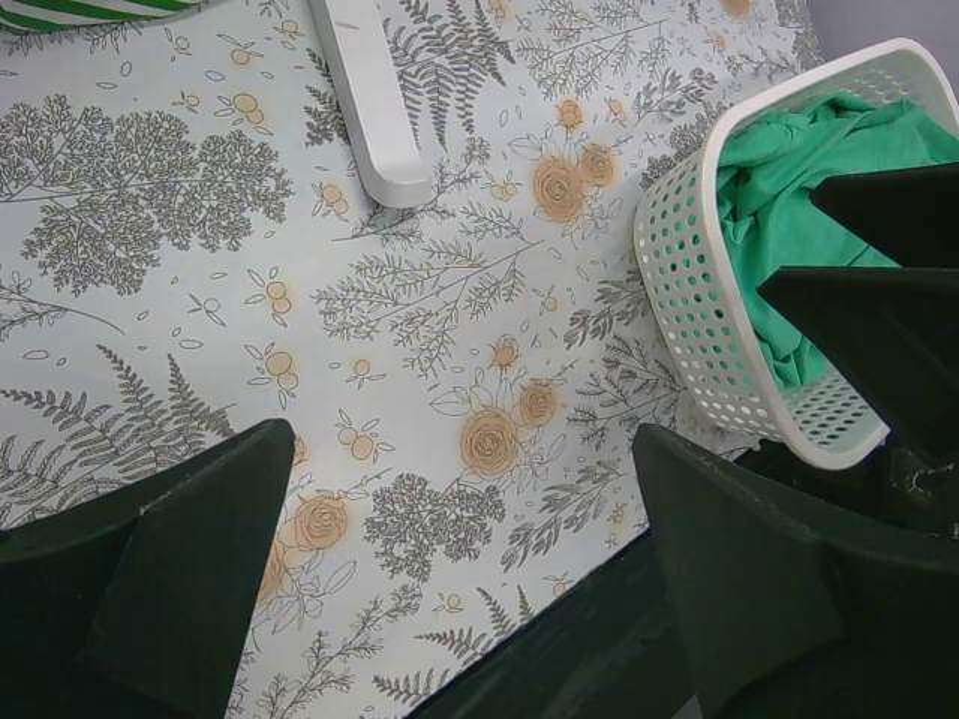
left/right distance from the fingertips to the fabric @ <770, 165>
Right 21.0 cm
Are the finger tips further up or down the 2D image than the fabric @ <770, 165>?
Down
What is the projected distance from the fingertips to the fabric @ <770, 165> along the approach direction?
~28.5 cm
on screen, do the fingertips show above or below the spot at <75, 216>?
Below
